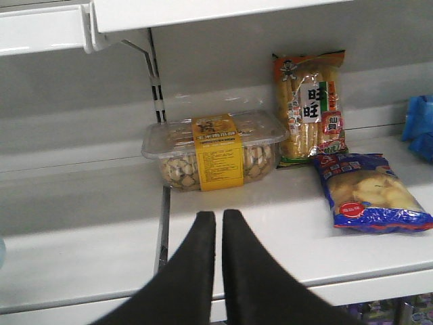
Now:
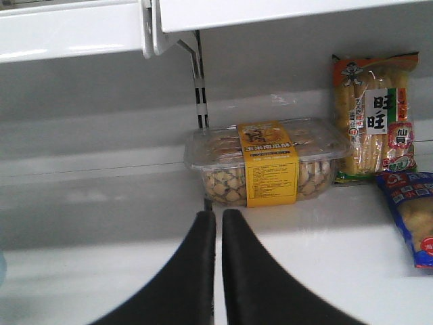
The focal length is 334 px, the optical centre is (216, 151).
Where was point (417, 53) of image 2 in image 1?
[343, 51]
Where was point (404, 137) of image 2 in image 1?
[335, 124]
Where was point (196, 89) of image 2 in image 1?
[153, 86]
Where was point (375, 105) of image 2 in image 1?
[310, 97]
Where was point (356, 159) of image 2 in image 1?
[296, 145]
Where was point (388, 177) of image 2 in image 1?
[322, 159]
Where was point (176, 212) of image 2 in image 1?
[136, 199]
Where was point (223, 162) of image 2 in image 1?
[176, 149]
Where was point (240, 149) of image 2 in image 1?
[192, 139]
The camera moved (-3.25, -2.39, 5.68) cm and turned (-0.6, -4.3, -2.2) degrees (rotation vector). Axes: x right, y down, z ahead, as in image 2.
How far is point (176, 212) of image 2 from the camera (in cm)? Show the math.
In image 1: (136, 199)
Lens distortion: small
Corrected for the turn = (136, 199) rotated by (0.6, 4.3, 2.2) degrees = (160, 192)
Disparity in y = 192 − 212 = -20 px
Pixels from centre = 192 − 151 = 41 px
Depth = (focal length × move down − pixels from centre × move ahead) ÷ disparity = (334 × (-2.39) − 41 × 5.68) ÷ (-20) = (-798.26 − 232.88) ÷ (-20) = -1031.14 ÷ (-20) = 51.6 cm
